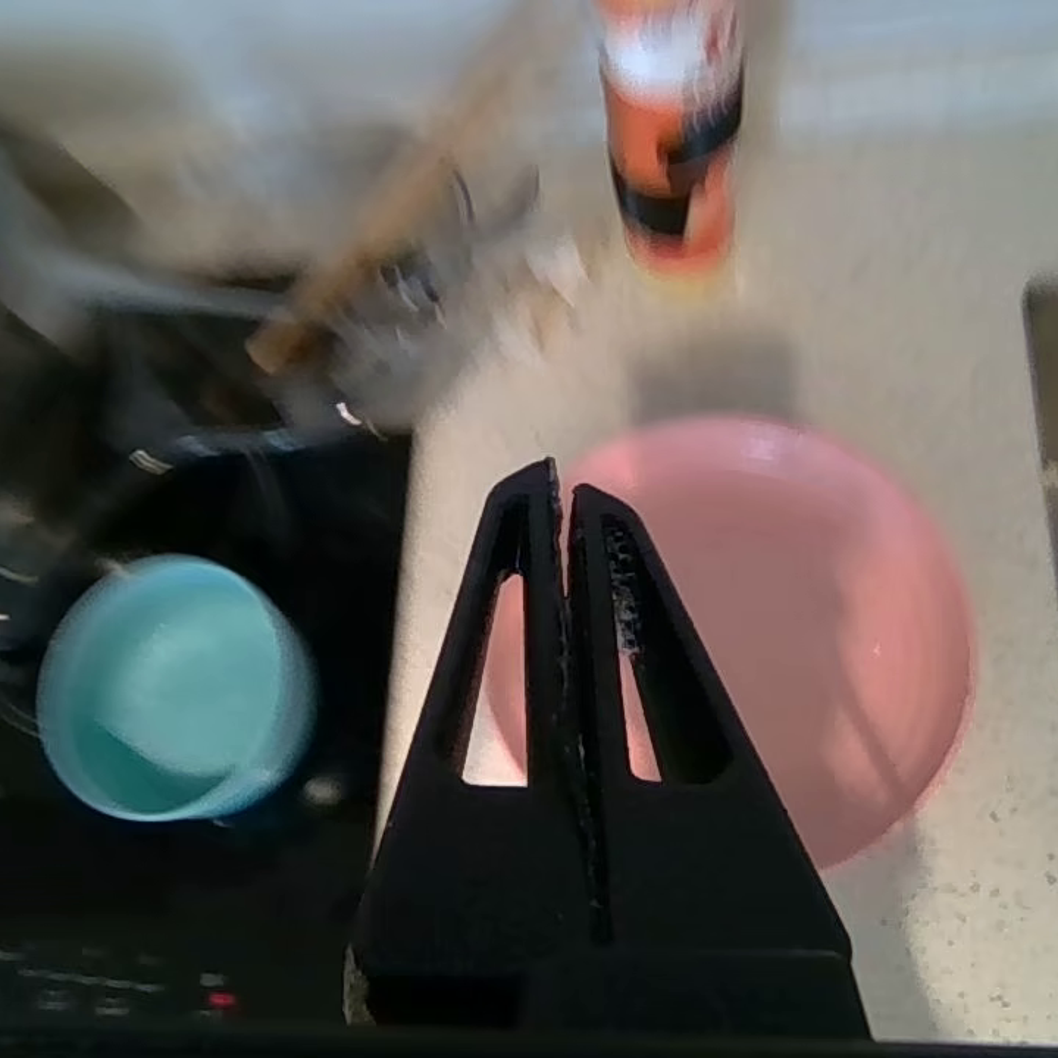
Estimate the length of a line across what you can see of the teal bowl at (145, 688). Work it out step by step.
Physical span ≈ 12.4 cm
Opposite edges: (38, 695), (315, 679)
Apparent span = √((315 − 38)² + (695 − 679)²) = 277 px
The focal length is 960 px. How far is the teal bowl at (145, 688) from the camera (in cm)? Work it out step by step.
Distance = focal length × physical span / apparent span = 960 × 12.4 / 277 = 43.0 cm
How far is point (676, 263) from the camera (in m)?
0.477
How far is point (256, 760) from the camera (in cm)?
40.4
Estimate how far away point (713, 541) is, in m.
0.443
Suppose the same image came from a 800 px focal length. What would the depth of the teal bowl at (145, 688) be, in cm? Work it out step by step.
Distance = focal length × physical span / apparent span = 800 × 12.4 / 277 = 35.8 cm
